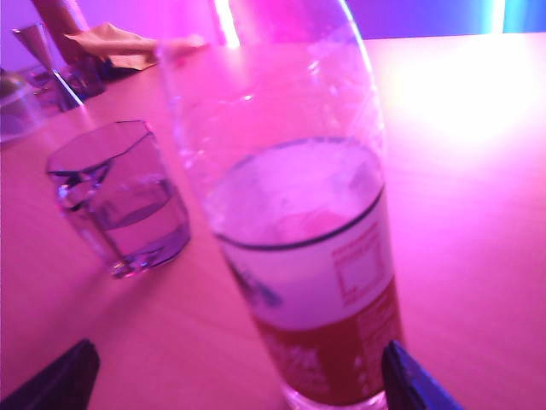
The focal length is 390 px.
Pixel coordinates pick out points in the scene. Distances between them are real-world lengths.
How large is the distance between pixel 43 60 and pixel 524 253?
83.8 centimetres

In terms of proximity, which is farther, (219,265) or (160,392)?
(219,265)

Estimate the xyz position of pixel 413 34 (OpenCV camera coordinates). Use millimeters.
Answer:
(614, -767, 1769)

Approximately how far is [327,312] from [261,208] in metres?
0.044

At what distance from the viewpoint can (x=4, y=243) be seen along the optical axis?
0.418 meters

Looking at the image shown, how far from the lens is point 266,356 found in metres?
0.232

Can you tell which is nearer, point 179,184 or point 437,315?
point 437,315

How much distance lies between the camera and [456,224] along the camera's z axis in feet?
0.926

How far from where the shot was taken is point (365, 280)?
0.420 ft

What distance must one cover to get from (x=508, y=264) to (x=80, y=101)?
0.829 meters

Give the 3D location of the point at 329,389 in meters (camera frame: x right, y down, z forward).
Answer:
(0.021, 0.074, 0.155)

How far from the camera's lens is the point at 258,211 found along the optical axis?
113 mm

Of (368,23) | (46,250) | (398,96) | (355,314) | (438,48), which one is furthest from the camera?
(368,23)

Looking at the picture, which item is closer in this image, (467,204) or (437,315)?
(437,315)

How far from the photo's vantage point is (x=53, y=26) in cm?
89.1

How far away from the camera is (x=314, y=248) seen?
113 mm

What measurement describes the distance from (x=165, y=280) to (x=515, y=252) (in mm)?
251

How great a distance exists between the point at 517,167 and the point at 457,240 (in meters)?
0.101

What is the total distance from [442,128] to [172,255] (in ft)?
0.949

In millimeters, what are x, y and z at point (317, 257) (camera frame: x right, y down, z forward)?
(12, 16, 116)

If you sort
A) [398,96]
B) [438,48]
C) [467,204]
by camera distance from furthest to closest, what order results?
[438,48] > [398,96] > [467,204]

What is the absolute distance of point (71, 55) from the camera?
901 millimetres

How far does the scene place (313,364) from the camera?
0.147 meters
